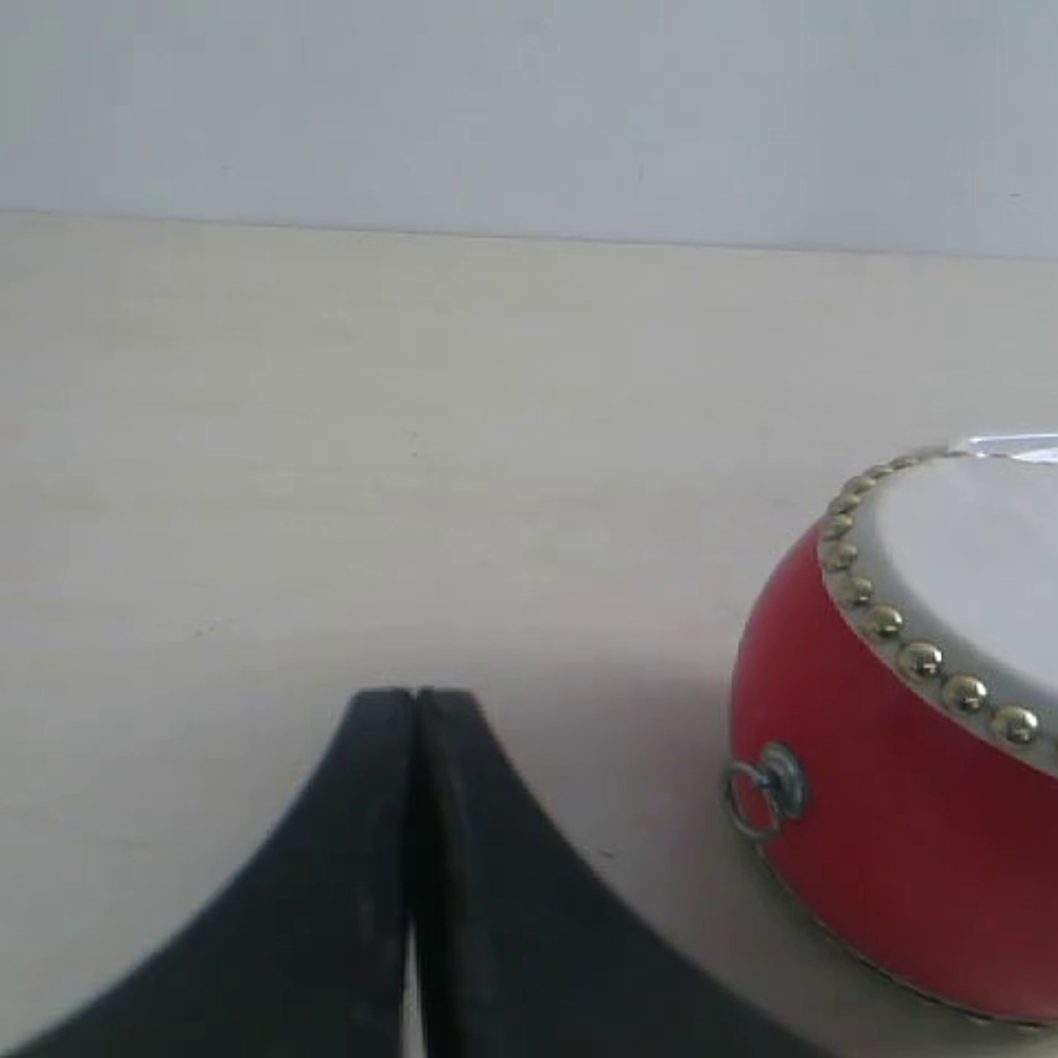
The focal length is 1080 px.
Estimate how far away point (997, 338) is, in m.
0.619
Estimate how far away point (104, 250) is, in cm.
60.9
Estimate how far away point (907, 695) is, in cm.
24.0
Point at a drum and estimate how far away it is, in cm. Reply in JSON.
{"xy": [902, 860], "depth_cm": 25.0}
